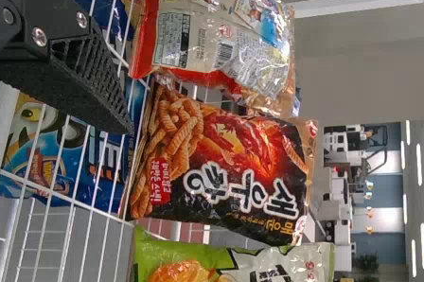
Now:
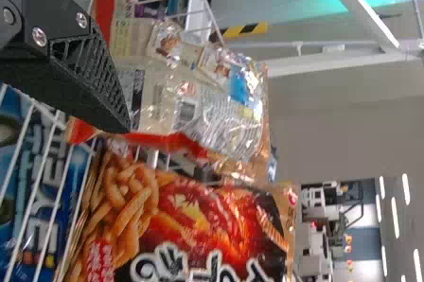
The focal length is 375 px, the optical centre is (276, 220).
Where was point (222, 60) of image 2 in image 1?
[255, 3]
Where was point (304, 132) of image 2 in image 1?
[329, 73]
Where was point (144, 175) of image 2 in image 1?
[191, 107]
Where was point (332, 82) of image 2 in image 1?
[360, 20]
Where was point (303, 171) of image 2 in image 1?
[327, 113]
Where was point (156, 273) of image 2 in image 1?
[203, 185]
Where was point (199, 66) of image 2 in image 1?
[235, 10]
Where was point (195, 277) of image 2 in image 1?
[233, 190]
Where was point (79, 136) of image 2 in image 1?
[138, 73]
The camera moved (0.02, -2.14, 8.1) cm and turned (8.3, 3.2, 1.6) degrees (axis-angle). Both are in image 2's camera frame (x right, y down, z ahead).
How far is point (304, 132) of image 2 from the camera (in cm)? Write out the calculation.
Same point in image 1: (329, 73)
Lens distortion: small
Corrected for the turn = (329, 73) rotated by (-8.3, -3.2, -1.6) degrees = (303, 132)
Shift in x = 303 - 304 = -1 px, too small to triangulate
Depth ≈ 204.5 cm
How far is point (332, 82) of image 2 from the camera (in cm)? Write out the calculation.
Same point in image 1: (360, 20)
Lens distortion: small
Corrected for the turn = (360, 20) rotated by (-8.3, -3.2, -1.6) degrees = (329, 85)
Shift in x = 329 - 332 = -3 px, too small to triangulate
Depth ≈ 188.5 cm
